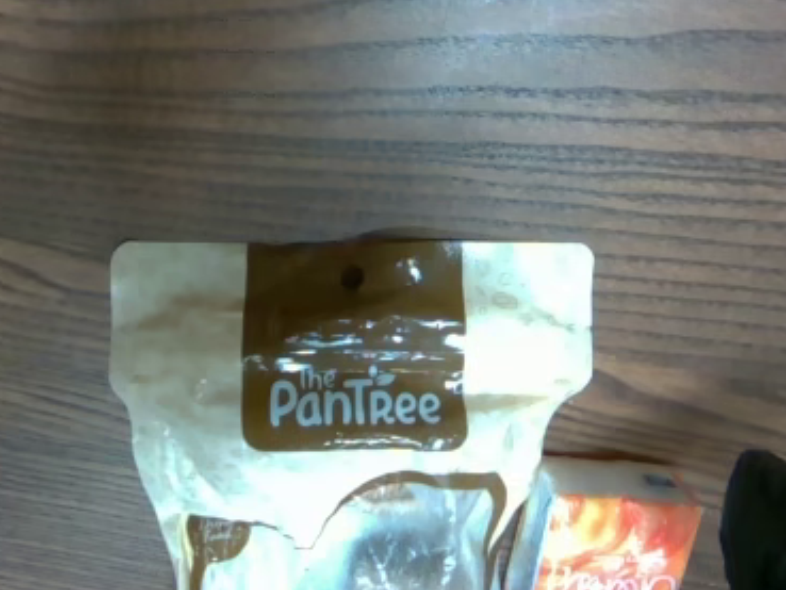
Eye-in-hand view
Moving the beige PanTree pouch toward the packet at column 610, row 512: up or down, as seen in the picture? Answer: down
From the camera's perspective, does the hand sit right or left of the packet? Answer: left
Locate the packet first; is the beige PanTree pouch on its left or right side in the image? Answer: left
